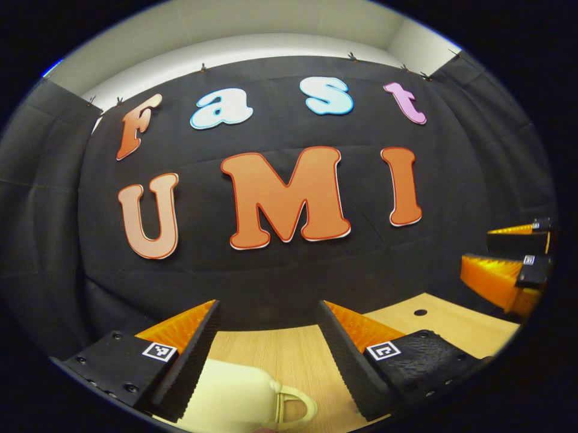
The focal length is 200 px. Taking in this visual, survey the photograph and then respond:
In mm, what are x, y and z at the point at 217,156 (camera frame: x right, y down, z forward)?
(-230, -229, 575)

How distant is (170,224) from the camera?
570 millimetres

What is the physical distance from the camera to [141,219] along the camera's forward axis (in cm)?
56.4

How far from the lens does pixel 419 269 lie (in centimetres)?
62.4

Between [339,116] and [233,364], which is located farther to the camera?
[339,116]

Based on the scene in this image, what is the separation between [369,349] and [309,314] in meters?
0.66

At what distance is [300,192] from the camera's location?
23.28 inches

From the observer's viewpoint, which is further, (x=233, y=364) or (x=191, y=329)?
(x=233, y=364)

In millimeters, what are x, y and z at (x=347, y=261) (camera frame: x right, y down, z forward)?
(201, 174, 622)

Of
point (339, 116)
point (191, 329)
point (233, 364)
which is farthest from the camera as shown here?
point (339, 116)

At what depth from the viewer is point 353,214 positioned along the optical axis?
0.62m

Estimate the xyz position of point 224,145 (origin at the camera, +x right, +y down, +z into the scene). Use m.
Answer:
(-0.207, -0.270, 0.576)

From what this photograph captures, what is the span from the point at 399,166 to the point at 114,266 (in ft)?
4.06

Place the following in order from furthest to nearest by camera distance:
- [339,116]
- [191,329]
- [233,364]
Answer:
[339,116] > [233,364] > [191,329]

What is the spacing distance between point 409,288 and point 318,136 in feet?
2.48

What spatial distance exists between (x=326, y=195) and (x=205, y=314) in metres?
0.55

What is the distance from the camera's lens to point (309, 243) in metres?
0.61

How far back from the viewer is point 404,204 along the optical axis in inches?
24.59

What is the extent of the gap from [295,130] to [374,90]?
1.584ft

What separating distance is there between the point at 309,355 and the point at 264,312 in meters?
0.25

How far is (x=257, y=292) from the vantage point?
2.003 ft

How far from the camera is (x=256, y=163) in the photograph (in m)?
0.57
